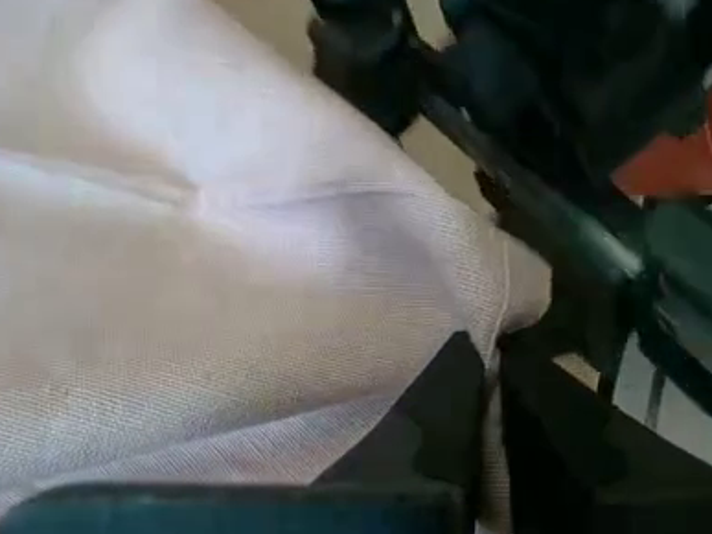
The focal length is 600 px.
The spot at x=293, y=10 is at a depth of 257 millimetres.
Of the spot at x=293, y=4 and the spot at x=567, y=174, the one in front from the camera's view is the spot at x=567, y=174.
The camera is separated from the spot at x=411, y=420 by 70 millimetres.
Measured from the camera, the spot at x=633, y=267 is 128 millimetres away.
